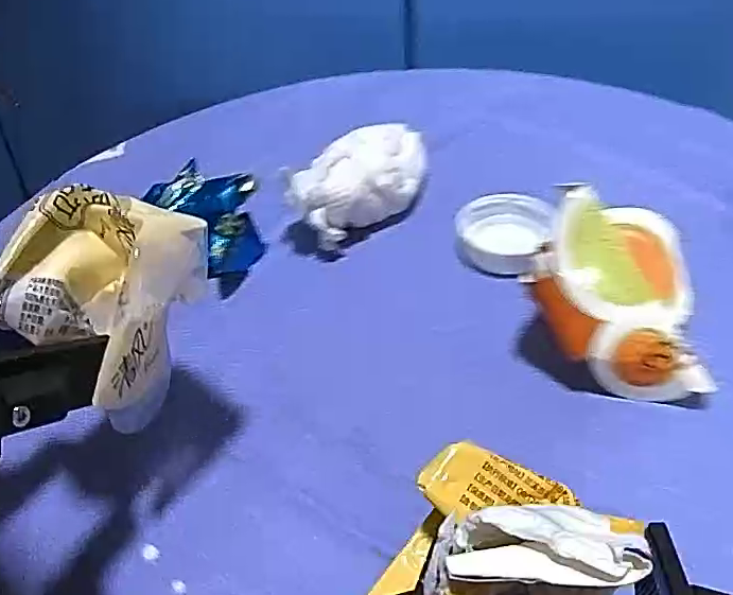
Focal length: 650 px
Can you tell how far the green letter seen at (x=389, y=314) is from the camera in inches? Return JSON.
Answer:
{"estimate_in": null}
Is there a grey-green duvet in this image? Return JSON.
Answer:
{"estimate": false}
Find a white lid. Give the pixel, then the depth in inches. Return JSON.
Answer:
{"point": [504, 230], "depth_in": 9.9}
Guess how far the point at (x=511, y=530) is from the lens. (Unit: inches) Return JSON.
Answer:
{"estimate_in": 3.4}
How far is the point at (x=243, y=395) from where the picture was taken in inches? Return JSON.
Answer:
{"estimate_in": 8.5}
